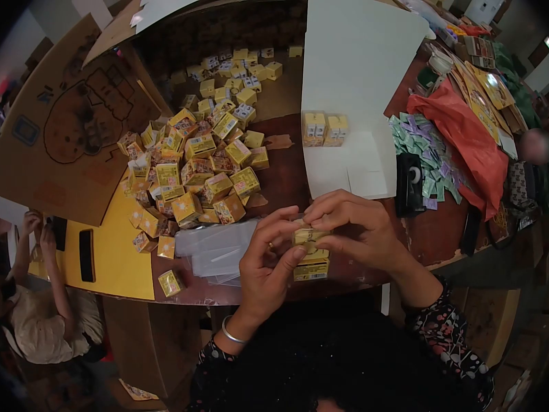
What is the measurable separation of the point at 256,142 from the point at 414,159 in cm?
38.6

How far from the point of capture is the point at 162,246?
1.389ft

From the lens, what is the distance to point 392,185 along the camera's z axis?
1.431 ft

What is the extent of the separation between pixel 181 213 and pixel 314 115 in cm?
35.0

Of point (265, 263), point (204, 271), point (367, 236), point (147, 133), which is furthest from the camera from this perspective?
point (147, 133)

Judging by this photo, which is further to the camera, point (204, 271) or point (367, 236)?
point (204, 271)

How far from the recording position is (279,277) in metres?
0.241

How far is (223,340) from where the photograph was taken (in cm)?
30.0

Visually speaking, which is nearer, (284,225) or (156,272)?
(284,225)

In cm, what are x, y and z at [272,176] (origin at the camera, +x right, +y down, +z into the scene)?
(-0.6, -7.0, 49.5)

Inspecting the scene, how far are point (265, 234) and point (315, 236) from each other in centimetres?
6.2

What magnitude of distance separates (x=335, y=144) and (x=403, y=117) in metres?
0.272

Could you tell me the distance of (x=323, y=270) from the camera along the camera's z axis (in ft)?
0.896

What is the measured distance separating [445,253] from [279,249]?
48.4 centimetres

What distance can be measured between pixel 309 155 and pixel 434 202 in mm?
376

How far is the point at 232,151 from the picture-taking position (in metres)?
0.395

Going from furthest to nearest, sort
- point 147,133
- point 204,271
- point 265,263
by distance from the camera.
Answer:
point 147,133, point 204,271, point 265,263

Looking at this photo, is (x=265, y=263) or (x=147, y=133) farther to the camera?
(x=147, y=133)

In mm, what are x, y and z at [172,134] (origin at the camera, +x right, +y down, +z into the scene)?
(-185, -129, 335)

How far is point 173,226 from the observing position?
437 mm

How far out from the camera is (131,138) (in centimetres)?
41.9

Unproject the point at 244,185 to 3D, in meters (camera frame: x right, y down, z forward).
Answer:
(-0.060, -0.040, 0.415)

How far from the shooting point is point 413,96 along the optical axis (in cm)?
47.1
